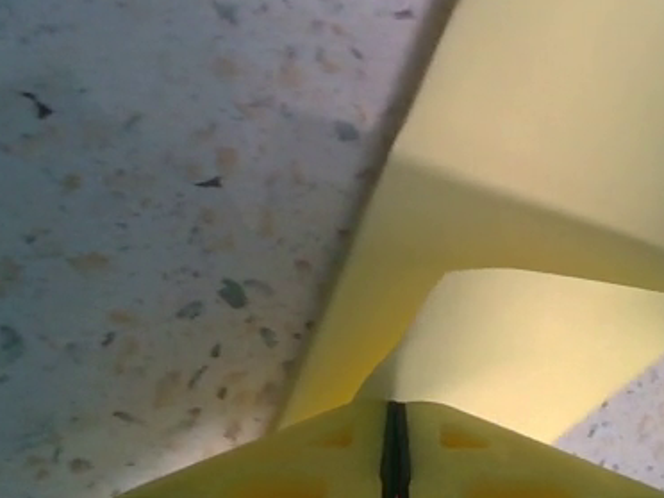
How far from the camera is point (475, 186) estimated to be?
10.9 cm

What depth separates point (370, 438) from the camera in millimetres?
80

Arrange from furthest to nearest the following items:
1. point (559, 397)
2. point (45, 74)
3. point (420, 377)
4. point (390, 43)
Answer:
point (559, 397)
point (420, 377)
point (390, 43)
point (45, 74)

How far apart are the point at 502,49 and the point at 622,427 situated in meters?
0.106

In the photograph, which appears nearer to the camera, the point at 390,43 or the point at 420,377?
the point at 390,43

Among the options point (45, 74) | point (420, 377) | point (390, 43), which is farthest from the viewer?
point (420, 377)

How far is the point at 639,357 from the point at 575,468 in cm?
9.7

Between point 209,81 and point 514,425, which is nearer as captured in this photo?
point 209,81

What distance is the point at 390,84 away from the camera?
0.312 ft

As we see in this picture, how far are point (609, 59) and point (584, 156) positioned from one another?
0.057 feet

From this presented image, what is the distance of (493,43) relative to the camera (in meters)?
0.102

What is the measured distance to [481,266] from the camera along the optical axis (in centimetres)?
11.6

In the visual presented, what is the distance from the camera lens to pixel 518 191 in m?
0.115

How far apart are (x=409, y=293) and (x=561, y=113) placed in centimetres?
4.0

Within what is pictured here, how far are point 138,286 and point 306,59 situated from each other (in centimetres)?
3.5

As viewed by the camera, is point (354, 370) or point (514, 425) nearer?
point (354, 370)

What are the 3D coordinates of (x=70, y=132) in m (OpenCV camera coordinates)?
(-0.028, -0.013, 0.076)

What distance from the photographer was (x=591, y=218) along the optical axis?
12.8cm

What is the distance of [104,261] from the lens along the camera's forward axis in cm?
8.4

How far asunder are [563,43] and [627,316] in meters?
0.066

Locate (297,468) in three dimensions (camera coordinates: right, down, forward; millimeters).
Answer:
(-3, 22, 75)

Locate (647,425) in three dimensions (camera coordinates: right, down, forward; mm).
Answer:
(79, 44, 173)

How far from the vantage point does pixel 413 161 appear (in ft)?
0.333
